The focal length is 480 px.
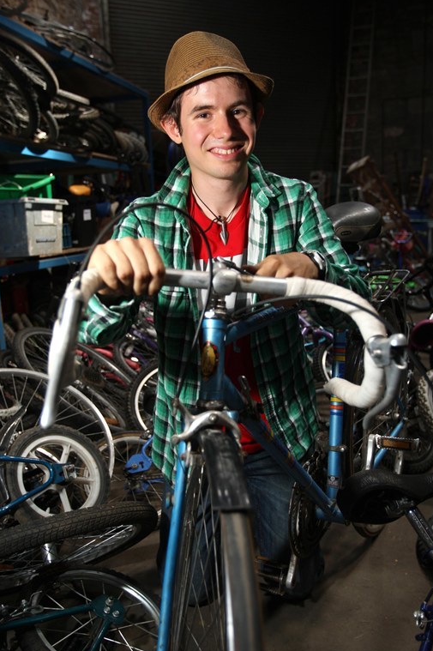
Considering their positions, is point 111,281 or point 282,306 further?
point 282,306

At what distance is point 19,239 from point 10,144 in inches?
21.6

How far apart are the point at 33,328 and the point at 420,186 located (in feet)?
23.4

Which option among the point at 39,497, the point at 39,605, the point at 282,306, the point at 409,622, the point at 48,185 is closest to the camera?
the point at 282,306

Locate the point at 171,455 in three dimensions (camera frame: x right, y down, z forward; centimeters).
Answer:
(-13, 38, 141)

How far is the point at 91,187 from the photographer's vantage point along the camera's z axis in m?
4.26

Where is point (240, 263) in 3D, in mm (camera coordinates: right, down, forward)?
(67, -171, 1343)

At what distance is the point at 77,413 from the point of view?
2556 mm

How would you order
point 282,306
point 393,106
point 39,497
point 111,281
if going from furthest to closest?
point 393,106
point 39,497
point 282,306
point 111,281

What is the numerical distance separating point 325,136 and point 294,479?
29.9 feet

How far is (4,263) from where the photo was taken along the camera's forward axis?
3031 millimetres

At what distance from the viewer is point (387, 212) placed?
6.84m

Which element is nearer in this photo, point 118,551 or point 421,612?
point 421,612

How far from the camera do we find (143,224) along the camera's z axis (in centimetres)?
131

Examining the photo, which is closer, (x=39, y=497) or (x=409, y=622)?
(x=409, y=622)

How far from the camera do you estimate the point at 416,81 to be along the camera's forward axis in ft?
29.5

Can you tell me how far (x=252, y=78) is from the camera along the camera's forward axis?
1.25 m

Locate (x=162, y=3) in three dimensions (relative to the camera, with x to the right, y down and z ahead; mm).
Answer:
(-795, -4743, 7123)

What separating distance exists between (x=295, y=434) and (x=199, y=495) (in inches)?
20.0

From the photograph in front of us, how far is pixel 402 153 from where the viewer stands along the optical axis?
938 centimetres

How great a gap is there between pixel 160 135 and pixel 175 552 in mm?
6421

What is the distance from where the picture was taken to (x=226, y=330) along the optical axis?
0.96 meters

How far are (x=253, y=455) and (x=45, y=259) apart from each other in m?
2.42
